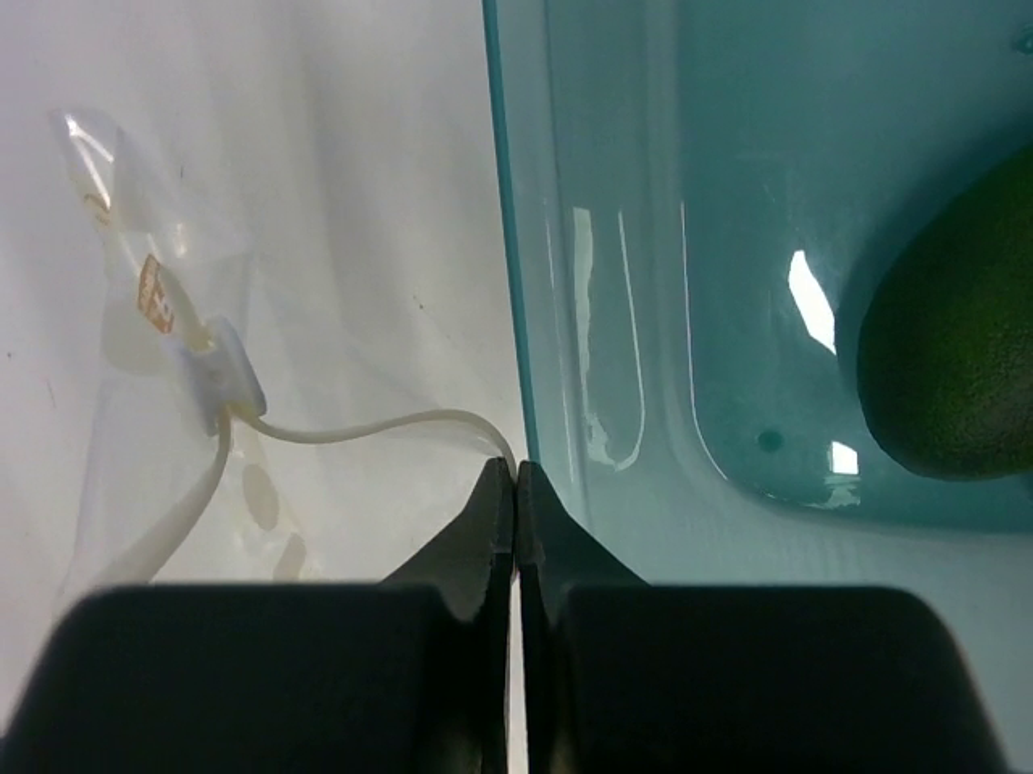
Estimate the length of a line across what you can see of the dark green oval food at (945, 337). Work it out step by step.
Physical size ≈ 7.1 cm
Edge pixels: (945, 210), (945, 478)
Size in pixels = 478 − 210 = 268 px
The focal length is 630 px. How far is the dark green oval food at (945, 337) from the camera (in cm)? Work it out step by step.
Depth = focal length × physical size ÷ size in pixels = 630 × 7.1 ÷ 268 = 16.7 cm
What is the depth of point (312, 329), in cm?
27.0
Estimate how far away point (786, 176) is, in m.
0.198
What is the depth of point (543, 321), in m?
0.236
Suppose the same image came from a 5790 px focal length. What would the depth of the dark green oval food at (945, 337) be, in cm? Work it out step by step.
Depth = focal length × physical size ÷ size in pixels = 5790 × 7.1 ÷ 268 = 153.4 cm
